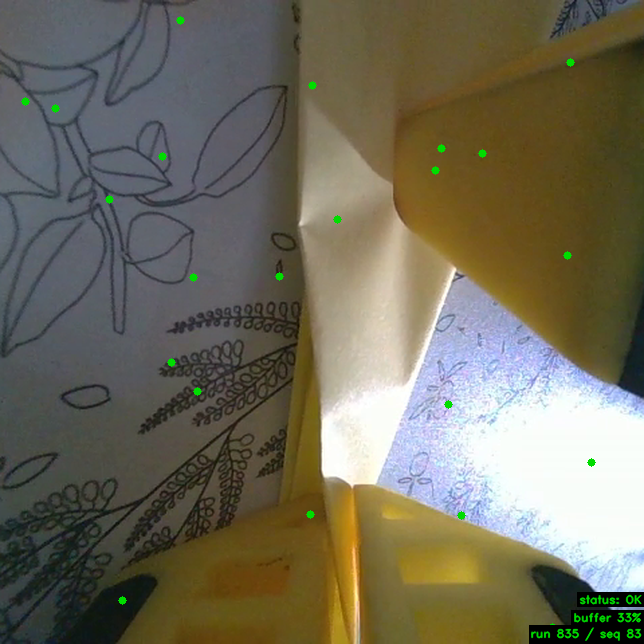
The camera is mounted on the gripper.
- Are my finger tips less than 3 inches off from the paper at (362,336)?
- yes
